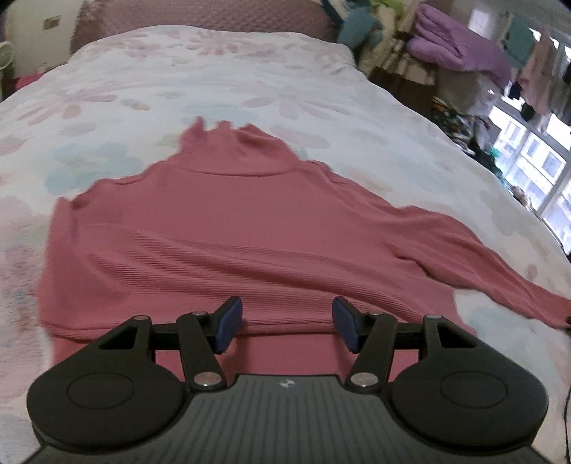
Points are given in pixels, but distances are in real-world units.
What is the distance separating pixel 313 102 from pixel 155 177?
510mm

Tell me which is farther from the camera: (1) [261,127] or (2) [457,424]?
(1) [261,127]

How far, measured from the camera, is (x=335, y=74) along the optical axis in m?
1.019

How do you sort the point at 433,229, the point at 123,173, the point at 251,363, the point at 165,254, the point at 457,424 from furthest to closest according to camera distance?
the point at 433,229, the point at 123,173, the point at 165,254, the point at 251,363, the point at 457,424

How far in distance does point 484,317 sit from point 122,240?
36.4 cm

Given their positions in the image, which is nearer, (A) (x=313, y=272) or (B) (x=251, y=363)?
(B) (x=251, y=363)

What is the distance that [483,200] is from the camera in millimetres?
448

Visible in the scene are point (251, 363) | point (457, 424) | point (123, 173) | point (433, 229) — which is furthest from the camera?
point (433, 229)

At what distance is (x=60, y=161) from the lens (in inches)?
9.97

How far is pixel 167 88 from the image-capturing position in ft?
1.772

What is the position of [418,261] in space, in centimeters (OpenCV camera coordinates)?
(14.6, 2.7, 26.1)

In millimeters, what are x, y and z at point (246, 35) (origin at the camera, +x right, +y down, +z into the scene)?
(-202, -1081, 1121)

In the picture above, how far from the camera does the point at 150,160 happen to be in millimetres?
290

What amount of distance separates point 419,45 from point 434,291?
1576 millimetres

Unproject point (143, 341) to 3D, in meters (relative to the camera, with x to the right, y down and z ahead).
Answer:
(-0.046, 0.034, 0.073)

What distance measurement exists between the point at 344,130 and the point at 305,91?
0.984ft

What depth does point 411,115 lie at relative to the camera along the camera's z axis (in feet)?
2.521

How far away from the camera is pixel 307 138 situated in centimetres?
43.0

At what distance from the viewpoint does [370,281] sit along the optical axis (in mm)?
215

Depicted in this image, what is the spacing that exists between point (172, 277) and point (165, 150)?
214 mm

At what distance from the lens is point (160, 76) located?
2.064 feet

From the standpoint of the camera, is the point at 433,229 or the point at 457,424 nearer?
the point at 457,424

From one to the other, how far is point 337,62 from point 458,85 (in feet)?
2.432
